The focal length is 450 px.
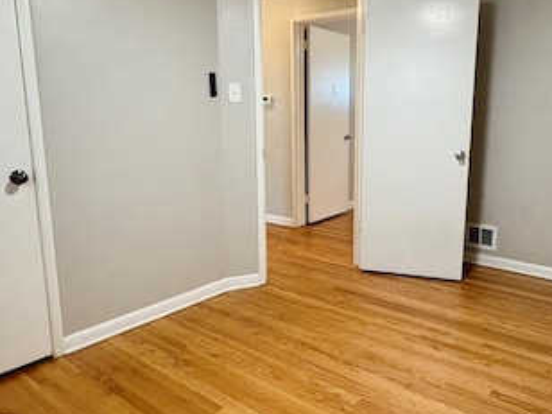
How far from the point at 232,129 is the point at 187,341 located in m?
1.27

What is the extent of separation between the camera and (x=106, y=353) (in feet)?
7.75

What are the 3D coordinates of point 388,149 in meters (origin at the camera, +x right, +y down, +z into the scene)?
(0.79, -0.40, 3.03)

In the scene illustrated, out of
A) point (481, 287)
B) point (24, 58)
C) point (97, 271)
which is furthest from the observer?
point (481, 287)

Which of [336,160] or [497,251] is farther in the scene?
[336,160]

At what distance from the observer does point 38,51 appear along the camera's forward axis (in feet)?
6.87

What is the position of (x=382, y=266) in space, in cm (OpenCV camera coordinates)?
(80, 42, 321)

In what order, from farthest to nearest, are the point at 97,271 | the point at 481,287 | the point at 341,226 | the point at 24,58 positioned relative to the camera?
the point at 341,226 > the point at 481,287 > the point at 97,271 > the point at 24,58

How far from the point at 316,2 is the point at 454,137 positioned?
1.98 m

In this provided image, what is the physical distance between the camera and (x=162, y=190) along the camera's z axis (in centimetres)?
263

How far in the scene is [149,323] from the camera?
2649 millimetres

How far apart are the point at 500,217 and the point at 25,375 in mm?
2996

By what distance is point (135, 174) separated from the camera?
8.21ft

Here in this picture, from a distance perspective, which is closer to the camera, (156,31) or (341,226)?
(156,31)

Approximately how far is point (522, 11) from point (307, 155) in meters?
2.23

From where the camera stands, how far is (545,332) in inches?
89.5

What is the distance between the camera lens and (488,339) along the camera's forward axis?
2243 mm

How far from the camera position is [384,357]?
7.08 feet

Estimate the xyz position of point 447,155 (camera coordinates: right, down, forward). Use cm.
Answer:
(115, -35, 286)

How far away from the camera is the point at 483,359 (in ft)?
6.82

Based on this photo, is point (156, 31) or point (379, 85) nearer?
point (156, 31)

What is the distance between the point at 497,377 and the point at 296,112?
2940mm

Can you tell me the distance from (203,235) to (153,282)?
0.41 metres
